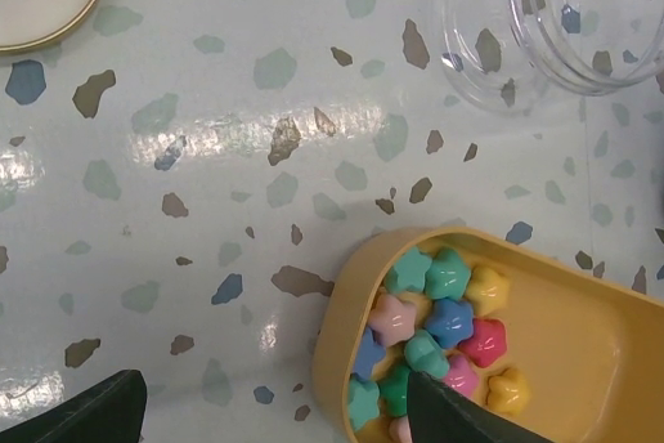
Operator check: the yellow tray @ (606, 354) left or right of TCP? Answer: Right.
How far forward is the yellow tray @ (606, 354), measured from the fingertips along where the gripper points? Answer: 7.9 cm.
